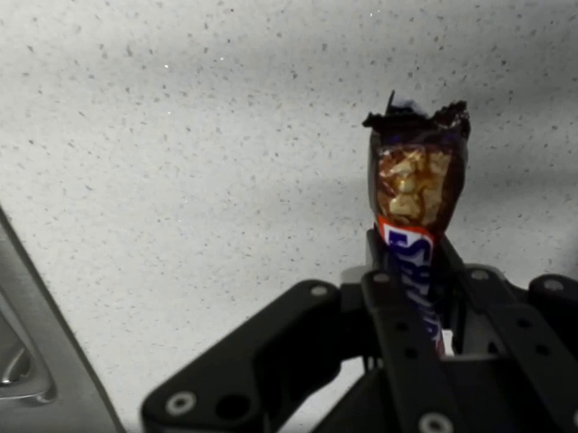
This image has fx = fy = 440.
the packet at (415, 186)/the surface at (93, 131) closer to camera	packet at (415, 186)
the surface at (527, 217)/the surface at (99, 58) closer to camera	surface at (99, 58)
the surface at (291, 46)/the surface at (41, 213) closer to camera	surface at (291, 46)
